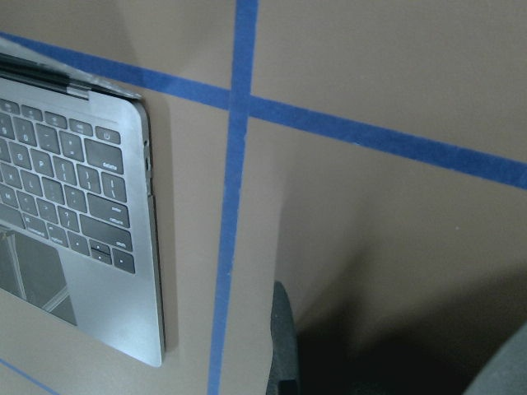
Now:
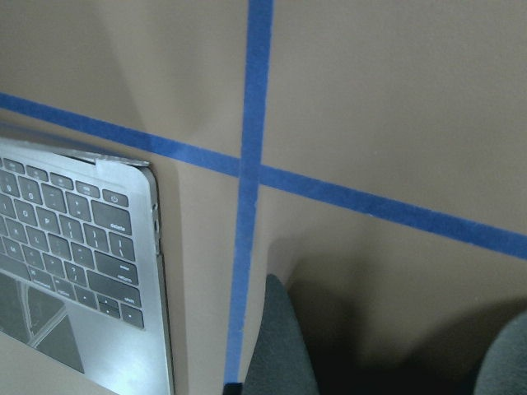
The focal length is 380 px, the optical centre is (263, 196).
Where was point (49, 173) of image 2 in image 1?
[44, 112]
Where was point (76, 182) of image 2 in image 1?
[69, 120]
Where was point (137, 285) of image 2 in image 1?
[128, 227]
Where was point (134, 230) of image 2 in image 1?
[126, 169]
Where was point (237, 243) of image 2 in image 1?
[226, 181]
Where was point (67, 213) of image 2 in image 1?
[60, 154]
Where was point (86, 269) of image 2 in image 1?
[78, 213]
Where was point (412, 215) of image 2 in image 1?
[396, 142]
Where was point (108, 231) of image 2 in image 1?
[100, 171]
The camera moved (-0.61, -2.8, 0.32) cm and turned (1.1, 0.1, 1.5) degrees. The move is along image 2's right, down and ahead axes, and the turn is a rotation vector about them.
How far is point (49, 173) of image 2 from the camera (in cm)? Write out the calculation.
In image 1: (44, 112)
Lens distortion: small
Without the rotation = (44, 112) rotated by (-1.1, -0.1, -1.5) degrees = (42, 125)
Parallax in y = 125 - 173 = -48 px
Pixels from centre = 125 - 196 = -71 px
Depth = (focal length × move down - pixels from centre × move ahead) / parallax = (380 × (-2.8) - (-71) × 0.32) / (-48) = (-1064 - (-22.72)) / (-48) = -1041.28 / (-48) = 21.7 cm
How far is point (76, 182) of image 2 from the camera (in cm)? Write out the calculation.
In image 1: (69, 120)
Lens distortion: small
Without the rotation = (69, 120) rotated by (-1.1, -0.1, -1.5) degrees = (67, 133)
Parallax in y = 133 - 182 = -49 px
Pixels from centre = 133 - 196 = -63 px
Depth = (focal length × move down - pixels from centre × move ahead) / parallax = (380 × (-2.8) - (-63) × 0.32) / (-49) = (-1064 - (-20.16)) / (-49) = -1043.84 / (-49) = 21.3 cm
